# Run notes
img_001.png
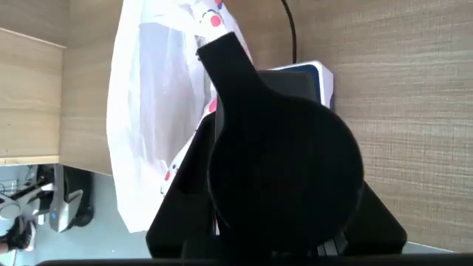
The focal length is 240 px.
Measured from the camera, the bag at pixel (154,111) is 401 mm away.
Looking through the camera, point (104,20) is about 603 mm away.
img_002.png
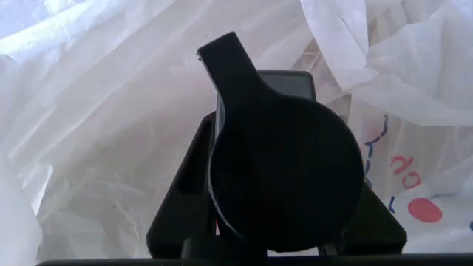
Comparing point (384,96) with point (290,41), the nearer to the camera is point (384,96).
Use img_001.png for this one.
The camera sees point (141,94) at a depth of 382 mm.
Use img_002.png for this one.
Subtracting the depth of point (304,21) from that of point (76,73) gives -40 mm.
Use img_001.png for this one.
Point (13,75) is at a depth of 594 mm.
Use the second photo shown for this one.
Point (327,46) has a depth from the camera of 167 mm.
